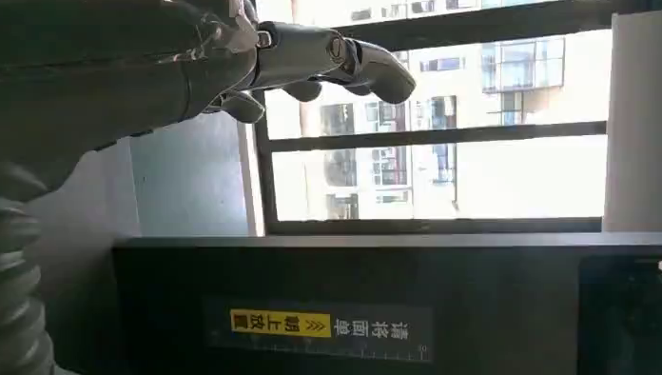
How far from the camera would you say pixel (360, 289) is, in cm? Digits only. 31.4
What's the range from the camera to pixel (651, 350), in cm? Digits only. 26.6
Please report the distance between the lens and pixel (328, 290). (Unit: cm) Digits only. 32.1
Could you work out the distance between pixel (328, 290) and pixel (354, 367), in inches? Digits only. 2.5
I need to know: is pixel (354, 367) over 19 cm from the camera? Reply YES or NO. YES
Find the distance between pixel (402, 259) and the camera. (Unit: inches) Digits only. 11.9
